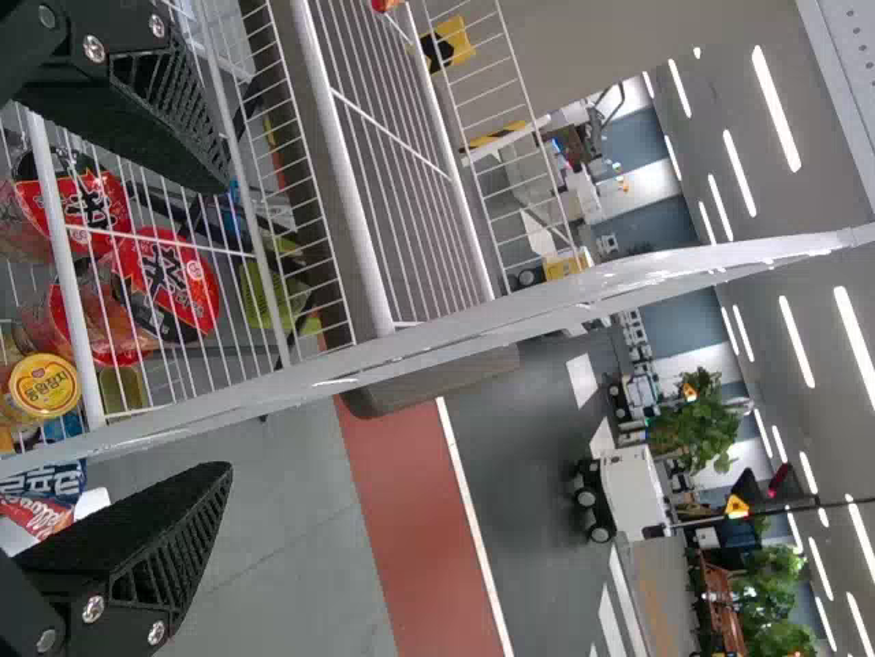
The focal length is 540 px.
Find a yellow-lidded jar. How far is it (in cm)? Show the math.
Location: (41, 389)
Edges: (40, 353), (40, 422)
Span in the image = 422 - 353 = 69 px
Real span ~ 7.8 cm
Depth = focal length * real span / span in the image = 540 * 7.8 / 69 = 61.0 cm
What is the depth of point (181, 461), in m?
1.273
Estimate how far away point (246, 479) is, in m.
1.449
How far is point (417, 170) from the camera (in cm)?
48.6
